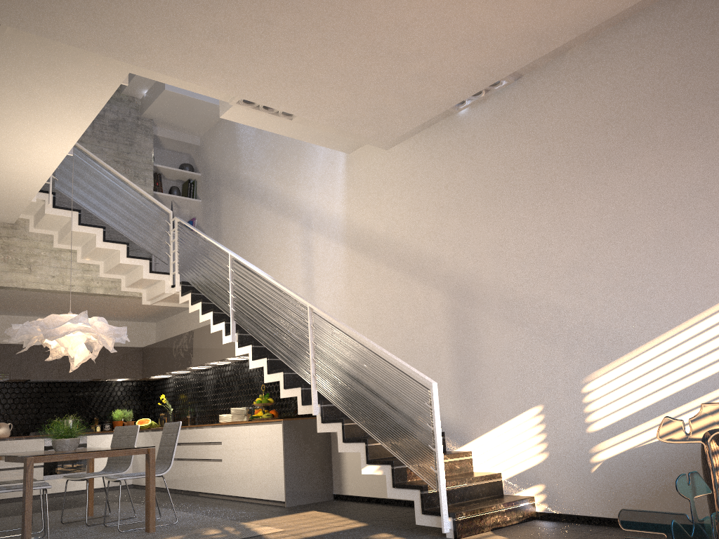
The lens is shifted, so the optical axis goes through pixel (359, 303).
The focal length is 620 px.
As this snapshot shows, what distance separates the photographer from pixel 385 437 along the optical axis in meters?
4.75

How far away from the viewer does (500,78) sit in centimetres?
493

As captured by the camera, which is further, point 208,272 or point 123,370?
point 123,370

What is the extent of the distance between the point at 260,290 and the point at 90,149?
4157 millimetres

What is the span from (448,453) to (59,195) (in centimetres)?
630

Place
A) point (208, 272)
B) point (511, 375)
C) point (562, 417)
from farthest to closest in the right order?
point (208, 272) → point (511, 375) → point (562, 417)

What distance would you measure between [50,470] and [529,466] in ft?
23.6

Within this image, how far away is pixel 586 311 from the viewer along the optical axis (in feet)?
15.0

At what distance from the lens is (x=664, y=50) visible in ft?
13.9

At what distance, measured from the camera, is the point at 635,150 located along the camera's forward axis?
435 cm

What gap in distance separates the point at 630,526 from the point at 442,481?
9.36 feet

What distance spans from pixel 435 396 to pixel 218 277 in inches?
142

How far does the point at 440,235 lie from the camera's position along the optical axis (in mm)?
5753

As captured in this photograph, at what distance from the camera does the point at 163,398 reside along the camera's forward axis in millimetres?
10050

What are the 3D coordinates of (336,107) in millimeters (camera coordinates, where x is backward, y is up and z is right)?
(-5219, 1652, -192)

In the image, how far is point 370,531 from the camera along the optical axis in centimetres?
468

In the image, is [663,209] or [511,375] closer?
[663,209]

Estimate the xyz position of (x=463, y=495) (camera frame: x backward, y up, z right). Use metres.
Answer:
(-4.71, -1.46, 0.78)

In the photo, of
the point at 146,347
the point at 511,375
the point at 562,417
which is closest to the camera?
the point at 562,417

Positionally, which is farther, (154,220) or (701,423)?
(154,220)

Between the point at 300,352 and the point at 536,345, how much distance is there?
2111 mm

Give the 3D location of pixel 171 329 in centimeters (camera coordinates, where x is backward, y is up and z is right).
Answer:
(-1042, -43, -315)

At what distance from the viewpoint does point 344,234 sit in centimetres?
690
